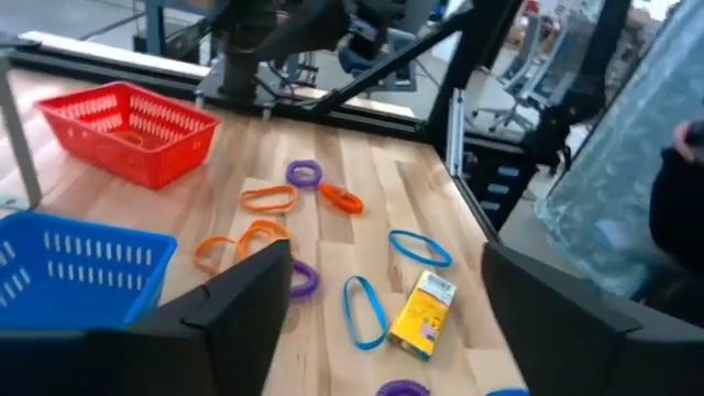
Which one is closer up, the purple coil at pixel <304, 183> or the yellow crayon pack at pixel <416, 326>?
The yellow crayon pack.
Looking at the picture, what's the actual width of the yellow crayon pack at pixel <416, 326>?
3.7 cm.
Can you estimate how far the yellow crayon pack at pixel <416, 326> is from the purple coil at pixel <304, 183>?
23.3 cm.
